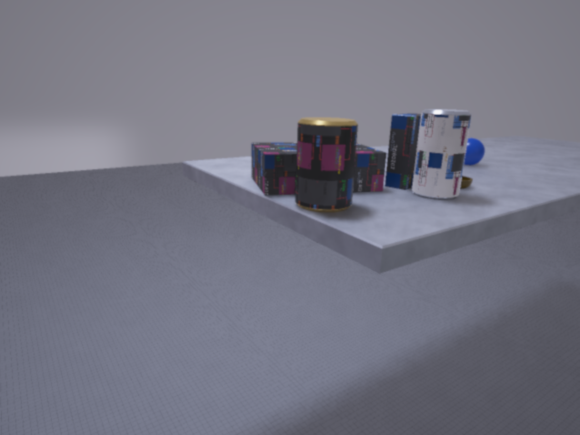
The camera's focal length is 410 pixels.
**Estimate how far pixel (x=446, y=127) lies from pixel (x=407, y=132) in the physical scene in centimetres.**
7.1

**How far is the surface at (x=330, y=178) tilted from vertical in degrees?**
0

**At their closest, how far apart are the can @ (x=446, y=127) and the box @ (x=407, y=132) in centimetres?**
1.1

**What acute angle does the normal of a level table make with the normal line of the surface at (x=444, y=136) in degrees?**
90

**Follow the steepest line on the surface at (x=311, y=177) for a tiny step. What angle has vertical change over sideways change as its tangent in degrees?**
90

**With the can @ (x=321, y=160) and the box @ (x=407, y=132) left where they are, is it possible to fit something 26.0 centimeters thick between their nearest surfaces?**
no

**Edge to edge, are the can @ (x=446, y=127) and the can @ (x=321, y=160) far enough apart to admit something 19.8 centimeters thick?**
no

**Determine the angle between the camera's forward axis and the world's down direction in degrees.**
73

